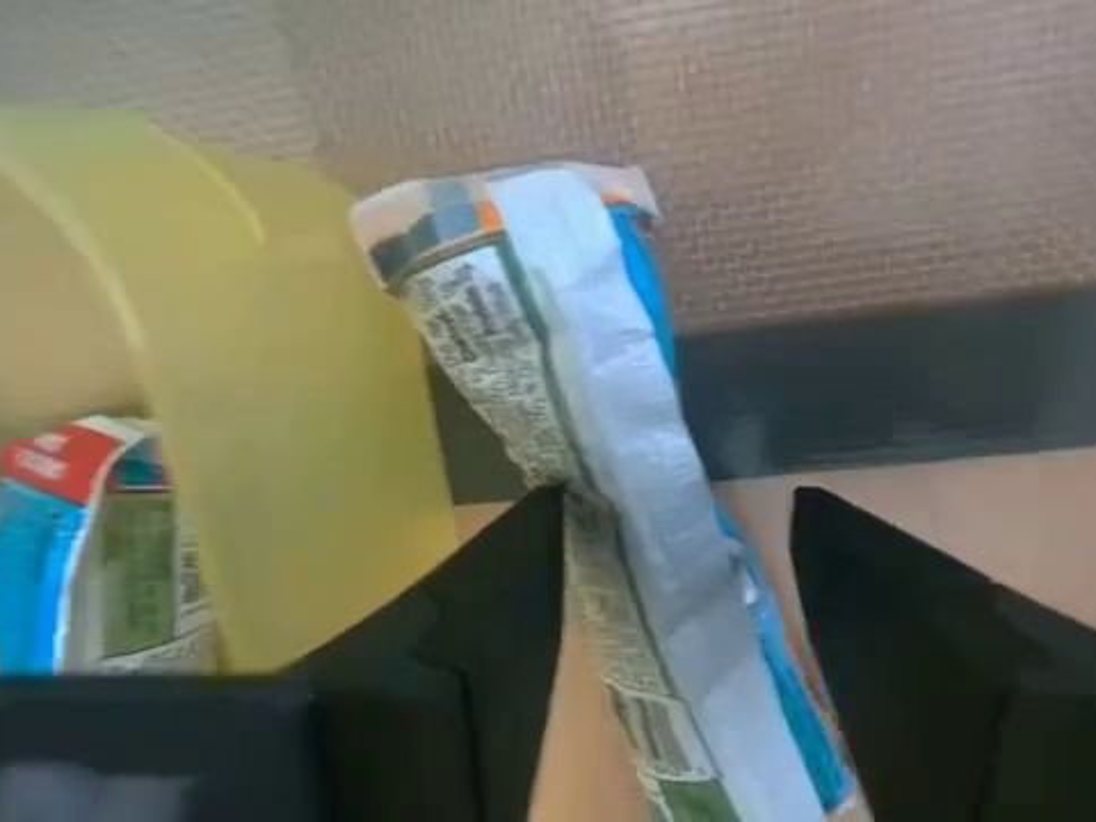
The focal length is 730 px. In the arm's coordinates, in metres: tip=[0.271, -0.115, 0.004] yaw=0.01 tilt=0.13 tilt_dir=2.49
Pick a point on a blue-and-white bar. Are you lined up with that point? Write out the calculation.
Blue-and-white bar: at (601, 434)
Spot straight below the gripper: (671, 527)
Offset right in the image ≈ -0.010 m
Offset up in the image ≈ 0.018 m
Image right, in the arm's axes = (cos(yaw), sin(yaw)) = (cos(0.01), sin(0.01)) = (1.000, 0.010)
Image up, in the arm's axes = (-sin(yaw), cos(yaw)) = (-0.010, 1.000)
Move = offset right × image right + offset up × image up = -0.010 × (1.000, 0.010) + 0.018 × (-0.010, 1.000) = (-0.010, 0.018) m
Target = tip + move = (0.271, -0.115) + (-0.010, 0.018) = (0.261, -0.097) m
Length of the move = √((-0.010)² + 0.018²) = 0.021 m
Lined up (within 0.02 m)? 0.021 ≥ 0.02, so no
